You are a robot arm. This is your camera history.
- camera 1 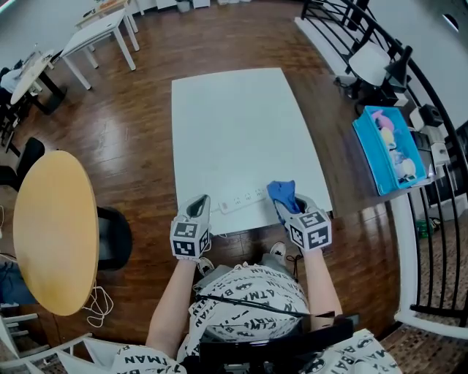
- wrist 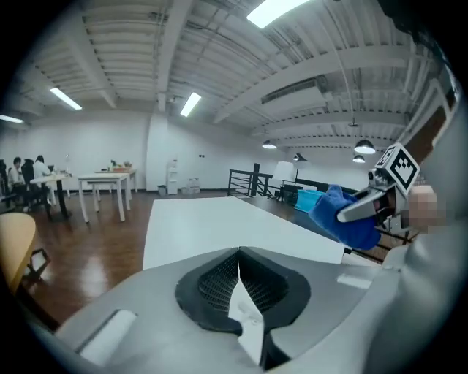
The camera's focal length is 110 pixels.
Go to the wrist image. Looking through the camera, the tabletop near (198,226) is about 0.4 m away.
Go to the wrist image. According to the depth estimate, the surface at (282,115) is 3.1 m from the camera.
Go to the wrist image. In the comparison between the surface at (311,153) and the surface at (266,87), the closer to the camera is the surface at (266,87).
